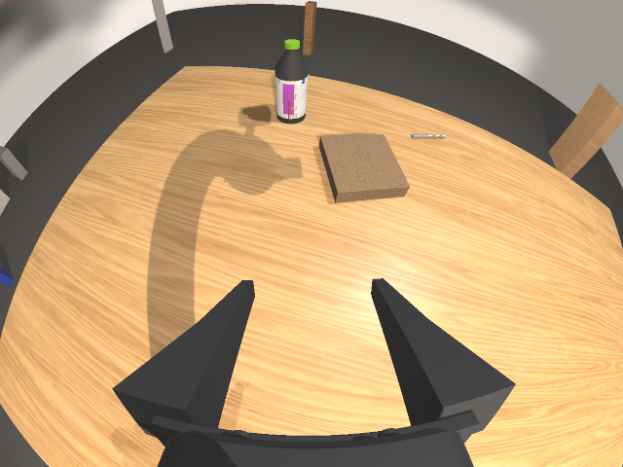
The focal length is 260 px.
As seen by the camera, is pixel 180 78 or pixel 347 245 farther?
pixel 180 78

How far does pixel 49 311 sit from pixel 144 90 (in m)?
2.258

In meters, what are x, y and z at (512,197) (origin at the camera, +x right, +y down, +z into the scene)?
(0.505, -0.089, 0.506)

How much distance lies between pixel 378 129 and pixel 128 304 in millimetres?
630

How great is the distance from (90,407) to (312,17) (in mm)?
2638

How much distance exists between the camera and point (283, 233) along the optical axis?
1.381 feet

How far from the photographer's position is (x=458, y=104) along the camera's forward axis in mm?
1859

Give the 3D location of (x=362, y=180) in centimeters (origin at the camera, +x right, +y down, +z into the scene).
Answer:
(9.1, -9.4, 44.5)

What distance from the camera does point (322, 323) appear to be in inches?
14.01

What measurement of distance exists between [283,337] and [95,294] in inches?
13.77

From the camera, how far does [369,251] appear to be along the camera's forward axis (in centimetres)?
41.5

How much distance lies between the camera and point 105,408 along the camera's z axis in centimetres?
25.1

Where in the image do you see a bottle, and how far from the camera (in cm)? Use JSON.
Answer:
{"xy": [291, 84], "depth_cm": 46.2}

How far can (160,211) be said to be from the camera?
428 millimetres

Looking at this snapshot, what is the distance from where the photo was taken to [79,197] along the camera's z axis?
43.3cm

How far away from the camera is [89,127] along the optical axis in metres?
1.508

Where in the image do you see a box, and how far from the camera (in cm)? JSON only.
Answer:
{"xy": [361, 167], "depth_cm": 45.9}

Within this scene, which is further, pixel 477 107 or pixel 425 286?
pixel 477 107

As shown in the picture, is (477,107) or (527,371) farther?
(477,107)
